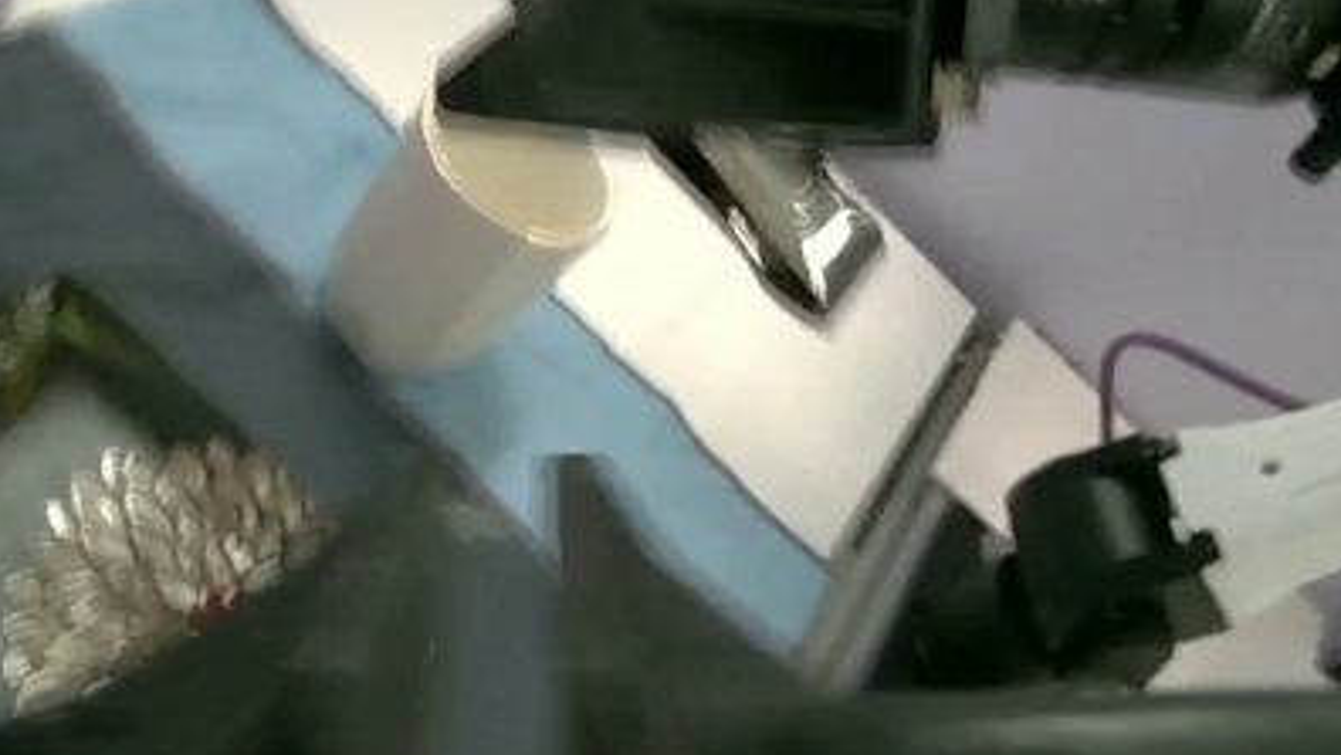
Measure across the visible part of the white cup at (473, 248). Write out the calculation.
True size ≈ 7.5 cm
Endpoints: (370, 186), (544, 291)
Apparent size = √((544 − 370)² + (291 − 186)²) = 203 px
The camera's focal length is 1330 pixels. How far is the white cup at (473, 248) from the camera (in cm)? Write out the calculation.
Depth = focal length × true size ÷ apparent size = 1330 × 7.5 ÷ 203 = 49.1 cm
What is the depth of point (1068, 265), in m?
0.81
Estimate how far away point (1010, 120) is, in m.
0.79
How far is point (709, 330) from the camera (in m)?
0.67
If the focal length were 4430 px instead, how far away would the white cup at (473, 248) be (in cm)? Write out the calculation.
Depth = focal length × true size ÷ apparent size = 4430 × 7.5 ÷ 203 = 163.7 cm
